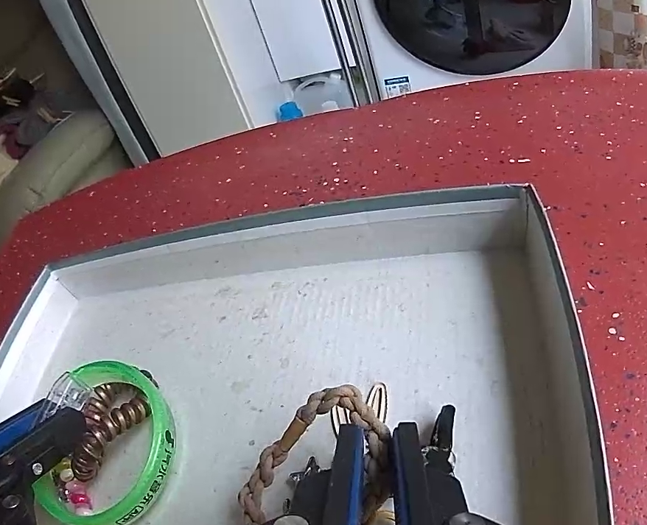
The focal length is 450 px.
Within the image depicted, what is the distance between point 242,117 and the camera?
978mm

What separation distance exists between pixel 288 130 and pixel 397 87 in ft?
2.97

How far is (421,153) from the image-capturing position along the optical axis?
0.905 feet

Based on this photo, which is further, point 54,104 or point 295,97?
point 295,97

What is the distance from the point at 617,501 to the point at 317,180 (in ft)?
0.79

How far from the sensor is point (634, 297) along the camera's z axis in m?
0.16

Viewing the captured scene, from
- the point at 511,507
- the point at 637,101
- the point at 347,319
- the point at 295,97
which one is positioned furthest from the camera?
the point at 295,97

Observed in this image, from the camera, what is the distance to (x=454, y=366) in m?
0.16

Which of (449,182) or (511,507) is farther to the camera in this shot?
(449,182)

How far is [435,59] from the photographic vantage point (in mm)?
1070

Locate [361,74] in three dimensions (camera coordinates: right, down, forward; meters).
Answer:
(0.089, -0.503, 1.128)

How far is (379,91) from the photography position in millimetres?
1168

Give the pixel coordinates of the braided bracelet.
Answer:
[275, 456]

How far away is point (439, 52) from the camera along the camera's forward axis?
105.5 cm

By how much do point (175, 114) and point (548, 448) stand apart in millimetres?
1044

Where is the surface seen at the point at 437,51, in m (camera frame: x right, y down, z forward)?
(0.275, -0.551, 1.053)

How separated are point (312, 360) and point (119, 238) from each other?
21.4 centimetres

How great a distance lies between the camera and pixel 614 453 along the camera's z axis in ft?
0.39
